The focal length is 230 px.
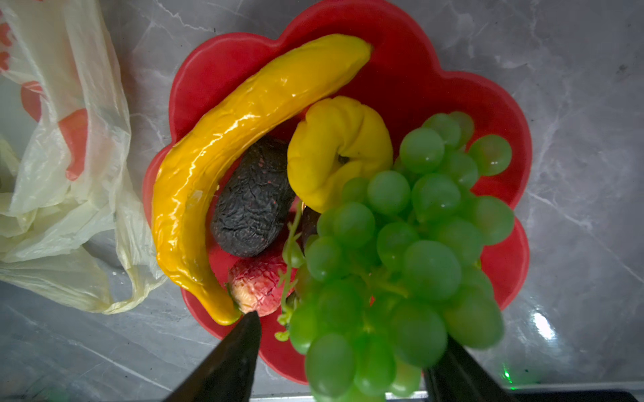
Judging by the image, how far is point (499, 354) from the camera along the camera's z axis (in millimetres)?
222

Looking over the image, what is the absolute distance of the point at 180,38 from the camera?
17.0cm

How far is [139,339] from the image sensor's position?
0.891ft

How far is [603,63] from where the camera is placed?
14.9 cm

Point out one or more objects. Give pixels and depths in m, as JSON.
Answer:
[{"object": "banana", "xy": [244, 139], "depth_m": 0.128}, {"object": "red flower-shaped plate", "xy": [418, 52], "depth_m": 0.116}]

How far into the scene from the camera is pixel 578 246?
18.5 centimetres

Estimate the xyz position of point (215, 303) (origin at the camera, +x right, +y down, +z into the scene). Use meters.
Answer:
(-0.086, 0.074, 0.162)

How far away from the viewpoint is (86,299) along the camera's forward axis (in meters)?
0.21

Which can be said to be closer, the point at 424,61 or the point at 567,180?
the point at 424,61

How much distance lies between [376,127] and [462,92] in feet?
0.16

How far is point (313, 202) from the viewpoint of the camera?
0.12 metres

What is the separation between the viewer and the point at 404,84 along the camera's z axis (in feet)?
0.43

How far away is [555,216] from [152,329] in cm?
42.1

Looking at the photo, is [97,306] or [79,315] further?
[79,315]

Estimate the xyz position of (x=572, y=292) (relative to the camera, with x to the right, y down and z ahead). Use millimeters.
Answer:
(206, 81, 197)

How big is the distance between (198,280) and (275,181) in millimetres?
85

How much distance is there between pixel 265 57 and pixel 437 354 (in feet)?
0.48
